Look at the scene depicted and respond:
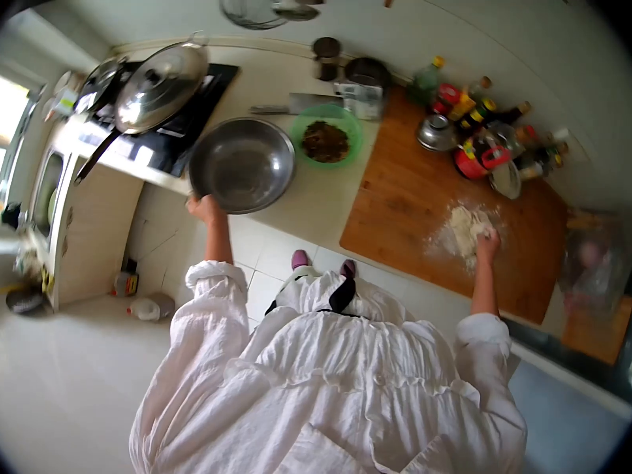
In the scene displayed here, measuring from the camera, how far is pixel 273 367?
194mm

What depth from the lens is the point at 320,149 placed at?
653 millimetres

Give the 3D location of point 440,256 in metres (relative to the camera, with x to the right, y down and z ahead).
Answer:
(0.367, 0.057, 0.645)

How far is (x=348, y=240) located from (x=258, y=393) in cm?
51.7

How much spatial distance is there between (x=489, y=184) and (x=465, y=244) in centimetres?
24.2

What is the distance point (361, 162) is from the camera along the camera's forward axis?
65.3 cm

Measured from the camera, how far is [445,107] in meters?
0.584

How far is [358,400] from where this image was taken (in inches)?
6.68

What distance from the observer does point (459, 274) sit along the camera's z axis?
647mm

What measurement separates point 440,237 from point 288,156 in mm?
504

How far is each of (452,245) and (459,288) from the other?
14.2cm

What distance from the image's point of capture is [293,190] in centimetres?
67.9

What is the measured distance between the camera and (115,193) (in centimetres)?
81.1

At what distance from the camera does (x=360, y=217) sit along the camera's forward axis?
0.650 m

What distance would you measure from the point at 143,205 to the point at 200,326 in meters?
1.566

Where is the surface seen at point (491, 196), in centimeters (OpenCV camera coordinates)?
(59.2, -14.0, 65.4)

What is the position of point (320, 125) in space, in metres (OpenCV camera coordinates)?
(0.015, -0.319, 0.646)
